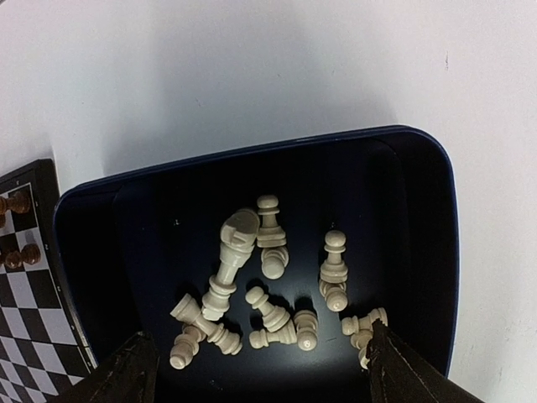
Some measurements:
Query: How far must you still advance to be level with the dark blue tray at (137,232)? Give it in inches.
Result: 3.4
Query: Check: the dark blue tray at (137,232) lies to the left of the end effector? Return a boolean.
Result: True
